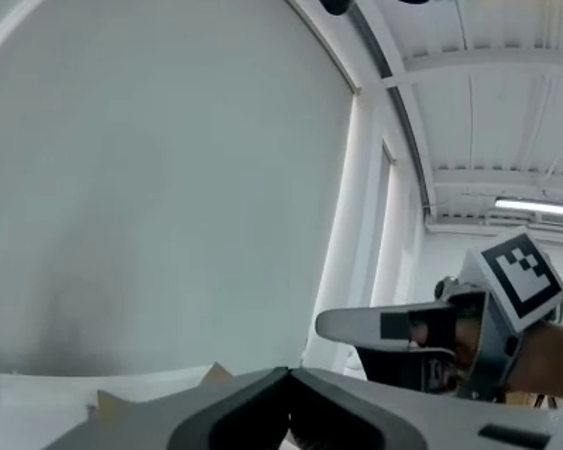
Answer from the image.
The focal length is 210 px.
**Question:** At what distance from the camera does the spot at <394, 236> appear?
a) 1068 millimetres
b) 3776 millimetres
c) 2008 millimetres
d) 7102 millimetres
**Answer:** c) 2008 millimetres

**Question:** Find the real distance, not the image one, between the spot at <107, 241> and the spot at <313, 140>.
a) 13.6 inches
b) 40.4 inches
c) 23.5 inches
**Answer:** b) 40.4 inches

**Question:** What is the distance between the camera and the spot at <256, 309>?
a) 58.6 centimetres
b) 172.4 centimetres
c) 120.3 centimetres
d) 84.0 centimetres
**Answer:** d) 84.0 centimetres

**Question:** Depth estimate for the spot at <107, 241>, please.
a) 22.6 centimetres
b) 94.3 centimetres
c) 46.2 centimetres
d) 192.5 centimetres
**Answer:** c) 46.2 centimetres

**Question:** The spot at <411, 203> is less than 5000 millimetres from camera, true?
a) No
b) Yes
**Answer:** b) Yes

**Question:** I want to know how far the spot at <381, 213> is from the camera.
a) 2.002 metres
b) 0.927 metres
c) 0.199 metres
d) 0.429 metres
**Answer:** a) 2.002 metres

